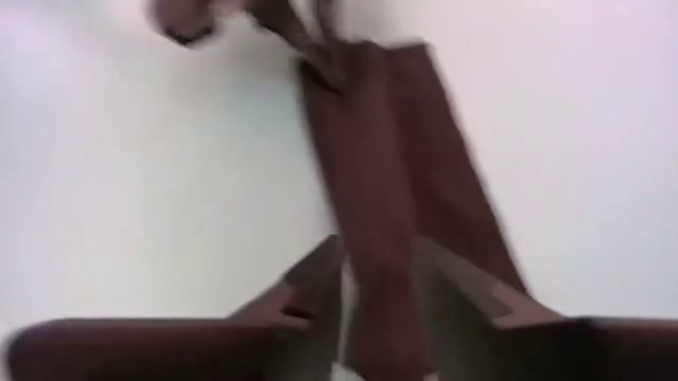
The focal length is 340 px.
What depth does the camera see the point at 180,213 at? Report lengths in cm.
26.0 cm
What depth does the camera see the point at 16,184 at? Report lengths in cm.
27.7 cm
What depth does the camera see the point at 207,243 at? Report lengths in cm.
25.0 cm
